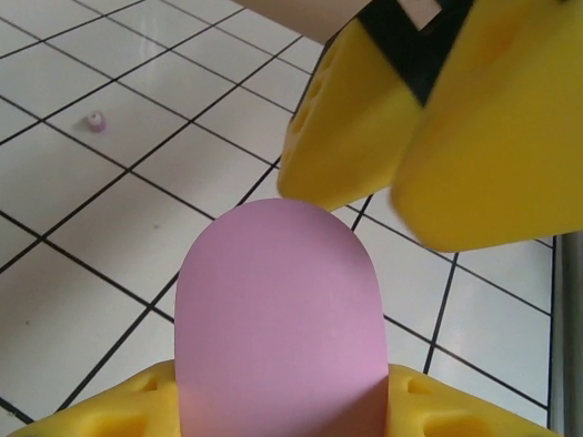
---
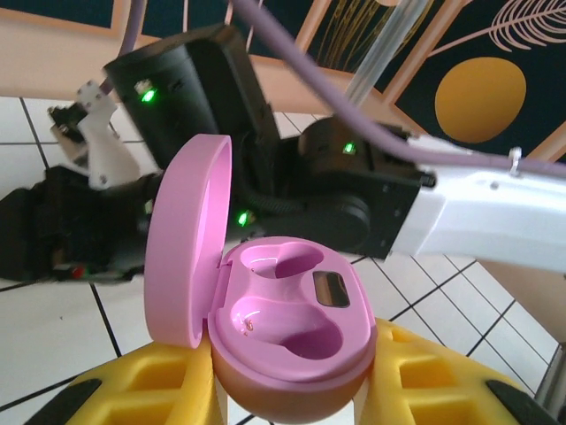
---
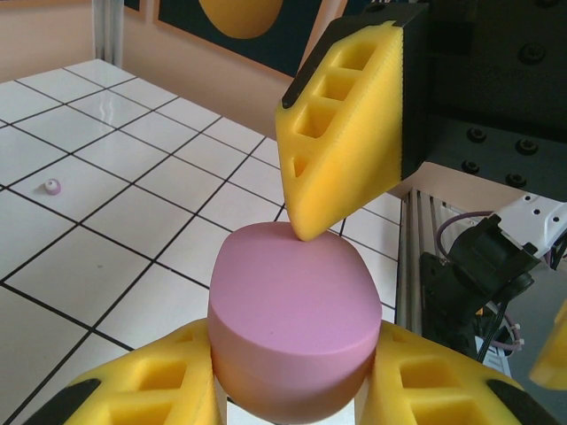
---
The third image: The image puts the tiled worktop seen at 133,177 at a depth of 49.7 centimetres.
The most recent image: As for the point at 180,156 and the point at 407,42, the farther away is the point at 180,156.
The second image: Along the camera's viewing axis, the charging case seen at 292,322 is 8.3 centimetres out.
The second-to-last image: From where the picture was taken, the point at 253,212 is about 19.4 centimetres away.
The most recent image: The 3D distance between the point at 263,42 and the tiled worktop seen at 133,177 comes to 38.0 centimetres.
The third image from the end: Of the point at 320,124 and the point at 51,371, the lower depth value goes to the point at 320,124.
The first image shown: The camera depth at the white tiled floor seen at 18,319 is 27.6 centimetres.
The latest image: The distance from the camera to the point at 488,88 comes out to 11.3 centimetres.
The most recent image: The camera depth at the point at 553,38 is 9.2 centimetres.
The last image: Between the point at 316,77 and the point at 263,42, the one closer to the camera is the point at 316,77.
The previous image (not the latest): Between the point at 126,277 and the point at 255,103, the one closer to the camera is the point at 255,103.
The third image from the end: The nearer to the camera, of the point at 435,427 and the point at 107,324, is the point at 435,427.
